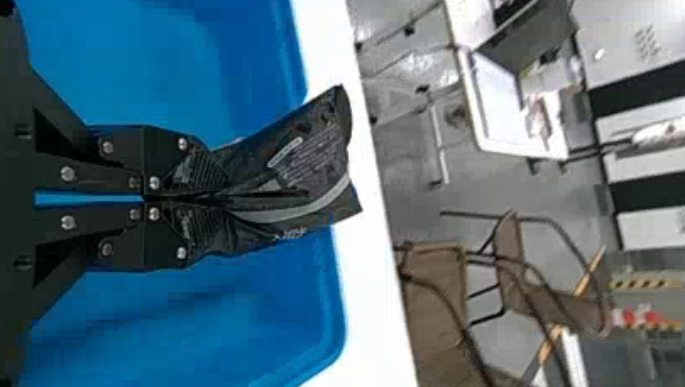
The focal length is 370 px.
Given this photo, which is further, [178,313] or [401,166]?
[401,166]

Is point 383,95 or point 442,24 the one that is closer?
point 383,95

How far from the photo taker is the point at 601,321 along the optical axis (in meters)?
1.620

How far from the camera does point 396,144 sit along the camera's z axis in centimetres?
198.6

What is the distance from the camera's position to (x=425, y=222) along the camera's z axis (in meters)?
2.055

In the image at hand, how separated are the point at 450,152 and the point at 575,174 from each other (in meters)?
4.393

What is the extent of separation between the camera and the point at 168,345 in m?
0.237

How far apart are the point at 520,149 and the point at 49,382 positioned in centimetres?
125.0

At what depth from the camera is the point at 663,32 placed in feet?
19.268

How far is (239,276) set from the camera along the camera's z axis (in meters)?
0.297

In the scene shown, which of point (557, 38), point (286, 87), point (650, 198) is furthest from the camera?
point (650, 198)

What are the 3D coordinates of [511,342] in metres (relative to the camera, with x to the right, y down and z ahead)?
(1.251, 1.103, 2.693)

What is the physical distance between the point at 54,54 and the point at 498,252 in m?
1.654

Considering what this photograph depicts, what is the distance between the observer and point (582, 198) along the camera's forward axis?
5.762 meters

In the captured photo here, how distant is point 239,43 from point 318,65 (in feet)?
0.433

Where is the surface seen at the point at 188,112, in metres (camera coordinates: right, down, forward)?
(-0.122, -0.064, 0.289)

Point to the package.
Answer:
(295, 168)

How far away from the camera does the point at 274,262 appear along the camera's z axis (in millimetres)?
296
